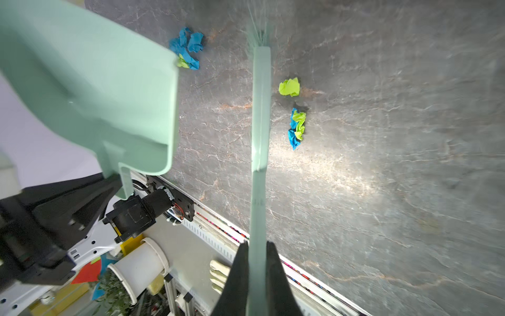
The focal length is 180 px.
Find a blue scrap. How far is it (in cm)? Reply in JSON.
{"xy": [177, 44], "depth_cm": 30.3}
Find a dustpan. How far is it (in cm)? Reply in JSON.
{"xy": [92, 77], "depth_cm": 14.7}
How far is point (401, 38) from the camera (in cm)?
16.7
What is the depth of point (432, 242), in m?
0.211
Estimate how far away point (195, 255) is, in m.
0.572
